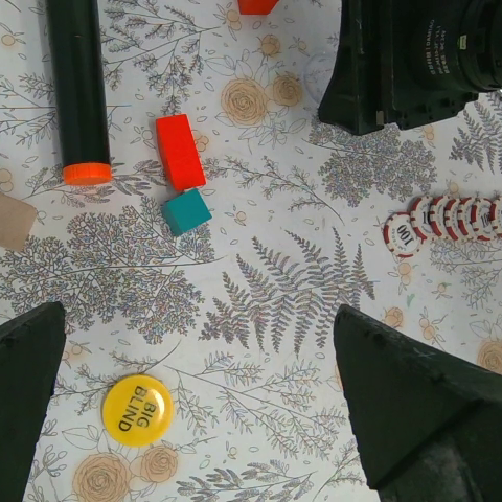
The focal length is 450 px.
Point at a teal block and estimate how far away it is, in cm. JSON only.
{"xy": [185, 211], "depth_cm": 31.7}
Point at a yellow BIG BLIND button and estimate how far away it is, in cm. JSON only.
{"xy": [136, 412], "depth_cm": 31.8}
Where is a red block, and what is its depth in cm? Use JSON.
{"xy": [179, 157], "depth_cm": 32.6}
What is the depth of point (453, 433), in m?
0.077
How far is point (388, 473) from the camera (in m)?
0.103
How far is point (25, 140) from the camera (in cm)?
31.4
